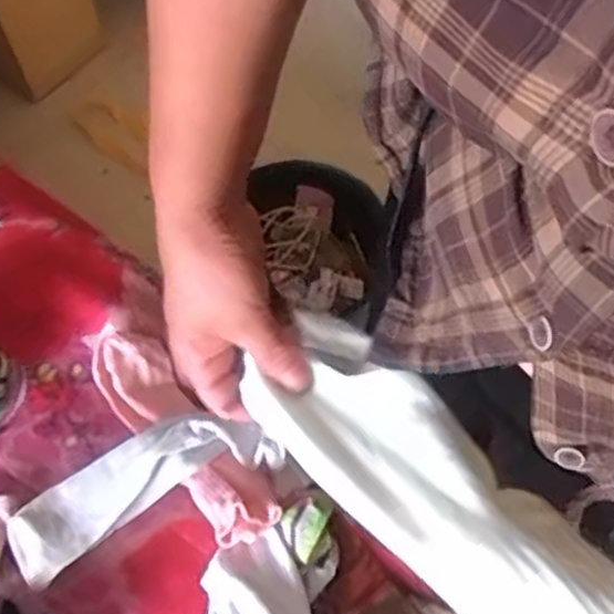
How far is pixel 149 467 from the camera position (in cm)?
64.0

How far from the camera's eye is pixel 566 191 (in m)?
0.190

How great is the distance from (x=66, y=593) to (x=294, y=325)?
34.7 cm

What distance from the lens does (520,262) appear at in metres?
0.271

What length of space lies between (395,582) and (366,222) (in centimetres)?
63.3

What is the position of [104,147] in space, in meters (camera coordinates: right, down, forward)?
(-0.349, -0.279, 1.445)

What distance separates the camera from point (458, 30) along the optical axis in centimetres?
18.7

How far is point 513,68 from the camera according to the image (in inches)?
7.03

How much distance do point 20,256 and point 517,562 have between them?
575 millimetres

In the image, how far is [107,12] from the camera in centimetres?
153.7

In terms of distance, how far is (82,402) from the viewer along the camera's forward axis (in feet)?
2.339

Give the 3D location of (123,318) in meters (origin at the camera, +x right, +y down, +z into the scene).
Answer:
(-0.163, 0.009, 0.745)

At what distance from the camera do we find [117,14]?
155.7 cm

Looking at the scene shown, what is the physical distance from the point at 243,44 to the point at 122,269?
0.484 metres

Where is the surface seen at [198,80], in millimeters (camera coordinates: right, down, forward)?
(-47, -99, 359)

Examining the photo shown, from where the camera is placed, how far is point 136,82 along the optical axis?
5.286 feet
